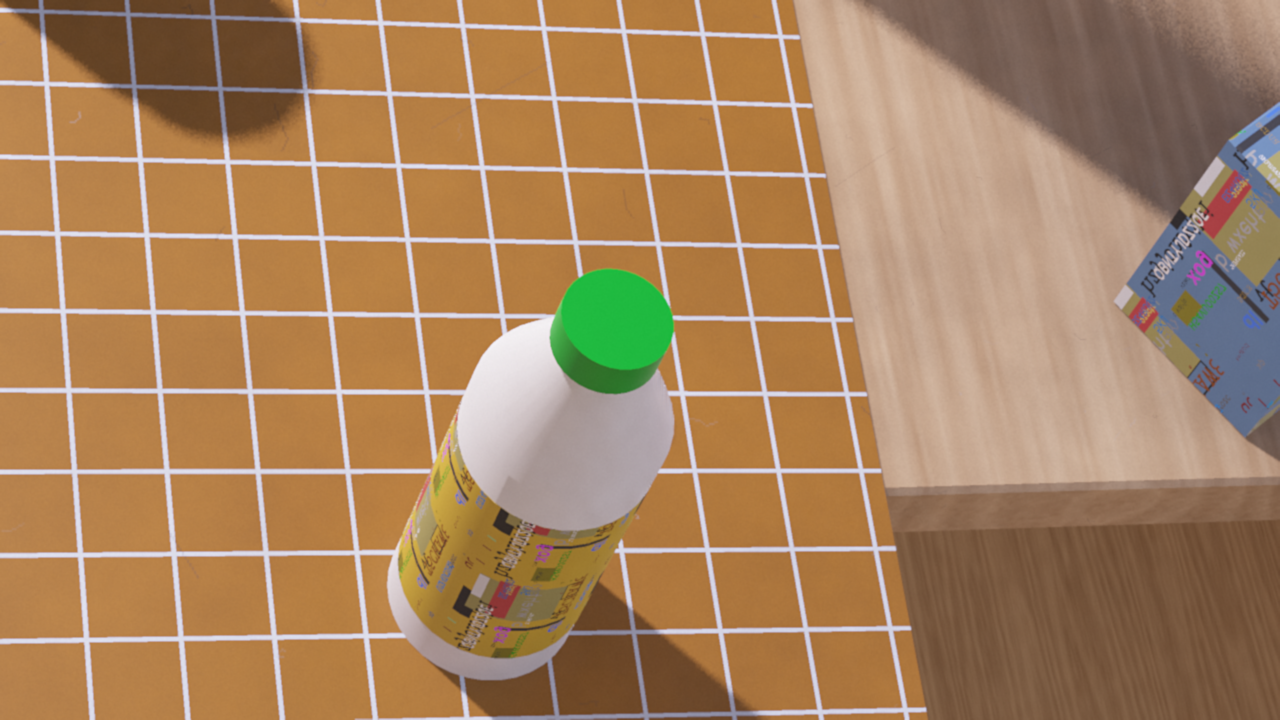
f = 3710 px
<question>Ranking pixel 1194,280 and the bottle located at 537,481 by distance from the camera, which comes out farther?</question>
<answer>pixel 1194,280</answer>
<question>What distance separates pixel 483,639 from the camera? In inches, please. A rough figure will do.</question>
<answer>around 41 inches</answer>
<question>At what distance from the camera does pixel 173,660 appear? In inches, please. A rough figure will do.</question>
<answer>around 41 inches</answer>
